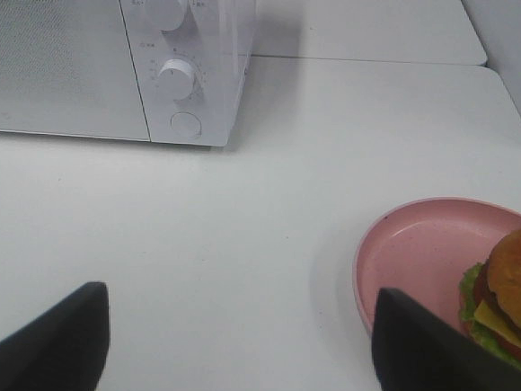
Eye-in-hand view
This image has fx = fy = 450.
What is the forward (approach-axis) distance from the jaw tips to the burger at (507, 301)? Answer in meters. About 0.171 m
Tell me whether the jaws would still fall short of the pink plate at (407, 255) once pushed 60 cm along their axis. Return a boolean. False
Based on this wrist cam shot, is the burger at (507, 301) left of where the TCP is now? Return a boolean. False
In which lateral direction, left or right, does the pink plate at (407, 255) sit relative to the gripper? Right
